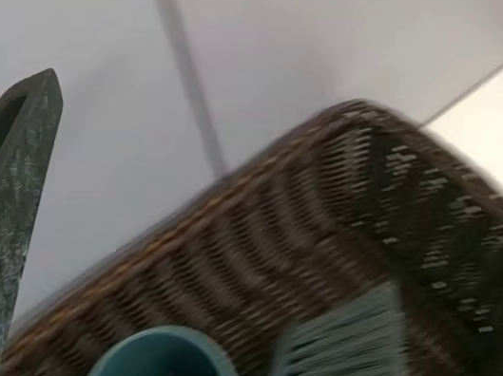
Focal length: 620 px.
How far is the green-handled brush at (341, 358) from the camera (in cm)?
32.2
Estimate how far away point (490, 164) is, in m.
0.457
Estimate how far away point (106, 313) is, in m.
0.334
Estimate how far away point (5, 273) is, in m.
0.090
